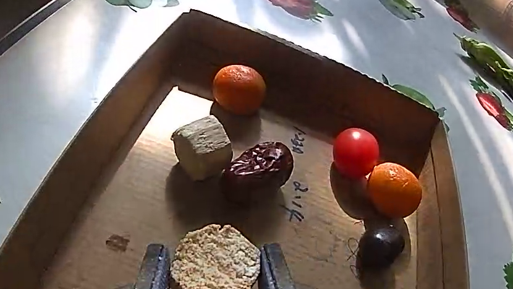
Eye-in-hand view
To centre the dark plum in view, should the wrist camera pan right or left? -> right
If the arm on the image's left takes whichever of the two is further left, which does it take, the pale cut block at pixel (x=202, y=146) or the dark plum? -> the pale cut block
